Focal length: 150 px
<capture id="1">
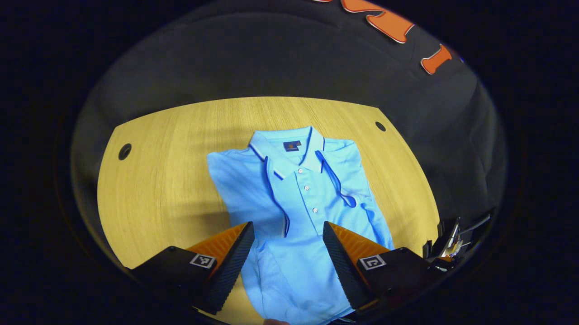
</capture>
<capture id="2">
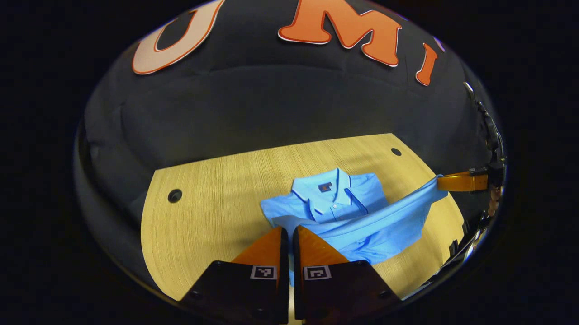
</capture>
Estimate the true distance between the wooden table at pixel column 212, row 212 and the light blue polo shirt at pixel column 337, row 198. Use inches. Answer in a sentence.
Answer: From the wooden table at pixel column 212, row 212 to the light blue polo shirt at pixel column 337, row 198 it is 13.1 inches.
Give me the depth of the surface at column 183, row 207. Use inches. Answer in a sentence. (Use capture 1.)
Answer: The depth of the surface at column 183, row 207 is 7.7 inches.
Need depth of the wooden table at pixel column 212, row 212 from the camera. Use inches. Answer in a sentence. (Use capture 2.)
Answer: The distance from the camera to the wooden table at pixel column 212, row 212 is 12.7 inches.
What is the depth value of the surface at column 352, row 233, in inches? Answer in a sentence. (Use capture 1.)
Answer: The photo places the surface at column 352, row 233 at a depth of 4.5 inches.
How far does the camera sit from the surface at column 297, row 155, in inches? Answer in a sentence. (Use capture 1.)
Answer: The scene depth at the surface at column 297, row 155 is 12.1 inches.
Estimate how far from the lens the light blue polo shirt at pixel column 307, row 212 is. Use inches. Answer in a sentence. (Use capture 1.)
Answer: The distance between the lens and the light blue polo shirt at pixel column 307, row 212 is 9.8 inches.
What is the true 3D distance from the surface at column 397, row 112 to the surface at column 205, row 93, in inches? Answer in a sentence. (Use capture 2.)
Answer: A straight line from the surface at column 397, row 112 to the surface at column 205, row 93 would be 27.6 inches long.
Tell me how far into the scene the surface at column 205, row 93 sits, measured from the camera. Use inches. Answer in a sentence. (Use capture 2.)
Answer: The surface at column 205, row 93 lies at roughly 10.7 inches from the camera.
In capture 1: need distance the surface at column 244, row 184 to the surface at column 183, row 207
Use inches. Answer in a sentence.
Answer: Going straight from the surface at column 244, row 184 to the surface at column 183, row 207 covers 5.0 inches.
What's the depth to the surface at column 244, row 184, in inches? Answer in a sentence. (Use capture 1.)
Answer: The camera sees the surface at column 244, row 184 at a depth of 9.9 inches.
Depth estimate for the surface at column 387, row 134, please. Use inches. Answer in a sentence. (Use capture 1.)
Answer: In camera coordinates, the surface at column 387, row 134 has a depth of 18.2 inches.
